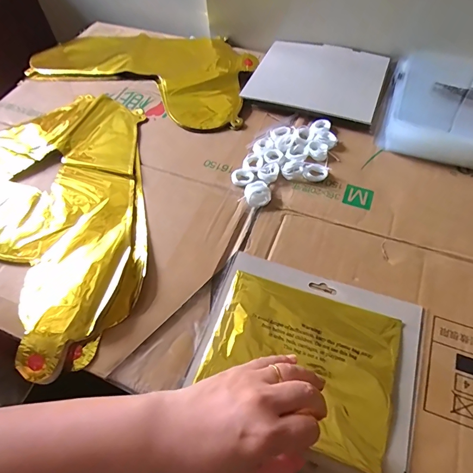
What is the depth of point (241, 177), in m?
0.45
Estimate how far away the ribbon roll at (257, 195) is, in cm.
43.1
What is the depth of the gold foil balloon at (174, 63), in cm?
60.2
